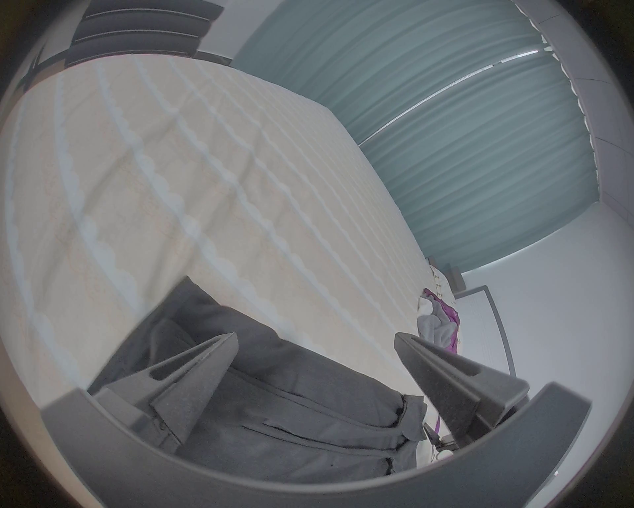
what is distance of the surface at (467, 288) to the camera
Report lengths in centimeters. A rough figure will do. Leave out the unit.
144
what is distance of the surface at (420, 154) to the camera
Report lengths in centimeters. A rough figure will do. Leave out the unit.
117
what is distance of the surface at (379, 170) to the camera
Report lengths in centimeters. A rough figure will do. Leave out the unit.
137
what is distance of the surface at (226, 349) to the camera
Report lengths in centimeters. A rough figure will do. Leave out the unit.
8
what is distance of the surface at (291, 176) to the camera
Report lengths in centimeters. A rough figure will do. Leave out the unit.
30
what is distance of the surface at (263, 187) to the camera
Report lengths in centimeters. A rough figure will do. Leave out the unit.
23
